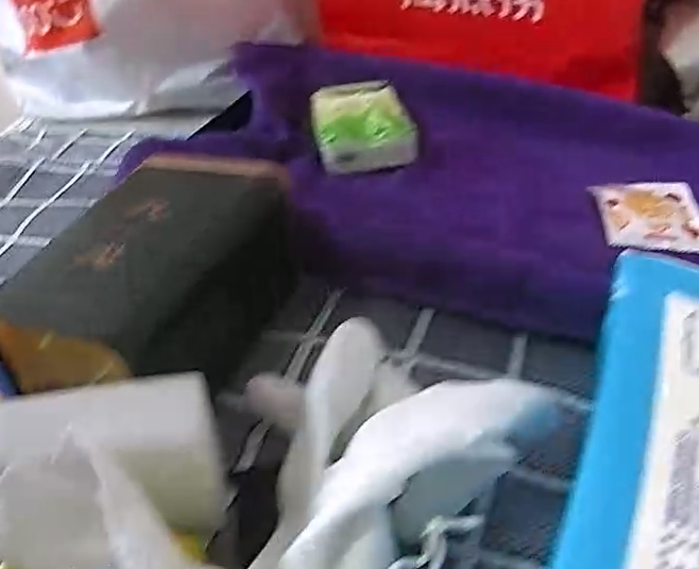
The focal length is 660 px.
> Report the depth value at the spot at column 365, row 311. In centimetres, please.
around 29.1 cm
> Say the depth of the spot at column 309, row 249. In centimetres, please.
around 29.6 cm
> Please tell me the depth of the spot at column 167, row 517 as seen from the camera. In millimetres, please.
around 179 mm
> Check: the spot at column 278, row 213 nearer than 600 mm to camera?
yes
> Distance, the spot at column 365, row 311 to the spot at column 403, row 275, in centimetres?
around 2.3 cm
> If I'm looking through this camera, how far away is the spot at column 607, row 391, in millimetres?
around 179 mm
